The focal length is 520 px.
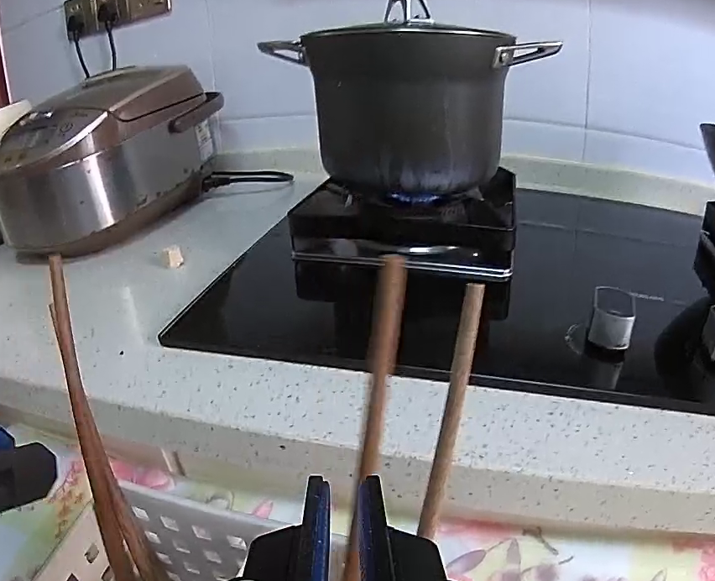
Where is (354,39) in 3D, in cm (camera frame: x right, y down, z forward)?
(-0.1, -21.4, 40.4)

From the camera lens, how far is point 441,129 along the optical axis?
0.440m

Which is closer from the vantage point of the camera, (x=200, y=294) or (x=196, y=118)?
(x=200, y=294)

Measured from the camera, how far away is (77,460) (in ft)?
1.335

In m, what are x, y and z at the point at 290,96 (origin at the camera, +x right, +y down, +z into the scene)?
(-0.108, -0.328, 0.821)

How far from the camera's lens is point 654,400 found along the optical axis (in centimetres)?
30.6

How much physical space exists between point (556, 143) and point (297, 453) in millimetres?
648

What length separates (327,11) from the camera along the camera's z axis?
0.737 metres

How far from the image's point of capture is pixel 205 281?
0.501m

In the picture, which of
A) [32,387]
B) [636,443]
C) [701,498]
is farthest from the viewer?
[32,387]

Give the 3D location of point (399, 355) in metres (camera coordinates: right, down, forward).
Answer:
(0.030, 0.046, 0.365)

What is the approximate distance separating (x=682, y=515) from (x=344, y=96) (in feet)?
1.382

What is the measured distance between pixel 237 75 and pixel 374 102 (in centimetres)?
49.3

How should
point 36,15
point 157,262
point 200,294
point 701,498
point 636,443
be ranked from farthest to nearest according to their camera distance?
point 36,15, point 157,262, point 200,294, point 636,443, point 701,498

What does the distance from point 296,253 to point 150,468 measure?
0.245m

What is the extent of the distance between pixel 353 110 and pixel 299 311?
7.40 inches

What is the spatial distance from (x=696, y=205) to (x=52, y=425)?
34.89 inches

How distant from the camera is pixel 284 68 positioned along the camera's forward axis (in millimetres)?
800

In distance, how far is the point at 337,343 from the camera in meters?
0.379

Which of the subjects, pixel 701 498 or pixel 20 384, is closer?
pixel 701 498

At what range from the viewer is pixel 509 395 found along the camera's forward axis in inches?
12.67

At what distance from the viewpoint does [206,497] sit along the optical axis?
0.370m

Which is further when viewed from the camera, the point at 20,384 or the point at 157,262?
the point at 157,262
